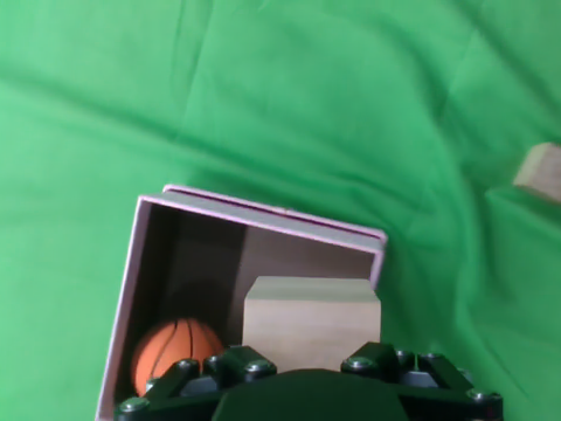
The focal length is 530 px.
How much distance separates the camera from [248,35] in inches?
14.77

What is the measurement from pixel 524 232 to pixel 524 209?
0.016 metres

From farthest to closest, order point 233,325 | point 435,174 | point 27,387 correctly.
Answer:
point 27,387 → point 233,325 → point 435,174

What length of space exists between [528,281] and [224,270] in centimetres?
21.5

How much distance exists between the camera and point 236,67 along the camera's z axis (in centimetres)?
37.8

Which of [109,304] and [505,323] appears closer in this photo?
[505,323]

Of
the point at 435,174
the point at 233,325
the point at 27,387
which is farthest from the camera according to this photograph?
the point at 27,387

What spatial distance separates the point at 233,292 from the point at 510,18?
0.893ft

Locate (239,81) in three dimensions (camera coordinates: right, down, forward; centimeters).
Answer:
(-2.9, -9.2, 37.8)

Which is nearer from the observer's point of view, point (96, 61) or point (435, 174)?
point (435, 174)

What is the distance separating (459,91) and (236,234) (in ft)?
0.611

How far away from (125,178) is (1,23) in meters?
0.142

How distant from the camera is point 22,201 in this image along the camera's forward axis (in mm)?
405

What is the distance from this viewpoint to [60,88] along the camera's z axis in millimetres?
395

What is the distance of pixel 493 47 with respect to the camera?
353 millimetres

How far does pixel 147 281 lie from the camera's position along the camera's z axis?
14.24 inches

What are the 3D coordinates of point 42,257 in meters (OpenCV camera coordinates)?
(-0.175, 0.035, 0.407)

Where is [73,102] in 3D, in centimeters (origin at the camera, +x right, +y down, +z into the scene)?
(-14.9, -7.8, 39.5)

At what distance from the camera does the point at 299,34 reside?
0.371m

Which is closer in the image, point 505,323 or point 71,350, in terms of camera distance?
point 505,323

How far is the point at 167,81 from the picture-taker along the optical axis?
1.263ft

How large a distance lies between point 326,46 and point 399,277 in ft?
0.563

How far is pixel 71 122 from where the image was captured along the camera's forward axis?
396mm
